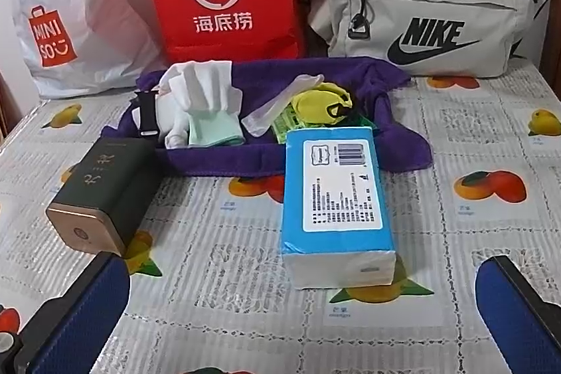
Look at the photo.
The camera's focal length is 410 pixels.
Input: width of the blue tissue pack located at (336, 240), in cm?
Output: Something like 8.5 cm.
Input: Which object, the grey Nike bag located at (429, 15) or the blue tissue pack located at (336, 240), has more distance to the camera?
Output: I'd go with the grey Nike bag.
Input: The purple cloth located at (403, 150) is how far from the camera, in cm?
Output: It's about 44.7 cm away.
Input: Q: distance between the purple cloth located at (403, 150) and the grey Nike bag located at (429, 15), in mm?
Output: Around 236 mm.
